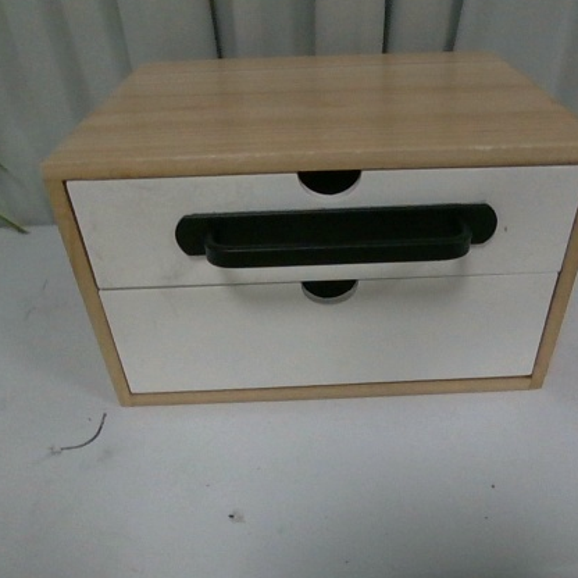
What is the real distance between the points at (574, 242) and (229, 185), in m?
0.234
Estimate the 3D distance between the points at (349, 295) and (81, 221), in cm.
18.5
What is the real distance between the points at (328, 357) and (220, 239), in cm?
11.6
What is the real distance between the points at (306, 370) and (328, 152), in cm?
17.7
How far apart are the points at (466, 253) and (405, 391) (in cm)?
13.5
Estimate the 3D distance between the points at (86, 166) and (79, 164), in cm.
0.4
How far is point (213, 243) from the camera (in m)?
0.335
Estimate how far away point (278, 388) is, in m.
0.420
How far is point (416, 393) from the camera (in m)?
0.429
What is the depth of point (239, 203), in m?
0.339
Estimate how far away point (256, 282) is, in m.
0.365
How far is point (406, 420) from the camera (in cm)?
42.3
